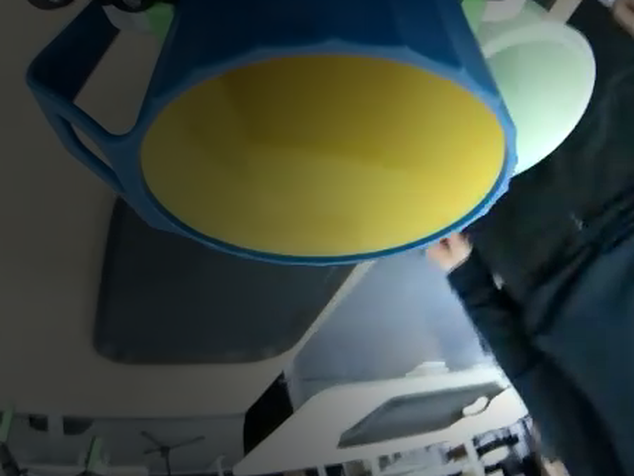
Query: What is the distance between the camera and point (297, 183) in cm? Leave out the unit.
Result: 13.2
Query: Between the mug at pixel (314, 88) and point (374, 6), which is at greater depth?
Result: mug at pixel (314, 88)
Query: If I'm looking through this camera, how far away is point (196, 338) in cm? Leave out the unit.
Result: 61.7
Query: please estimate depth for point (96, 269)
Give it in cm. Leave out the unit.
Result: 46.9
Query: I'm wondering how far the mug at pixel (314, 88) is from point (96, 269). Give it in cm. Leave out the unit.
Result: 39.9
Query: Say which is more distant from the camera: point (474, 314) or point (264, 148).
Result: point (474, 314)
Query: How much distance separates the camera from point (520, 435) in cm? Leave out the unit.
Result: 428.6
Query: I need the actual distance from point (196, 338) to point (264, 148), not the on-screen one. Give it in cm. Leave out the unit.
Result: 52.5
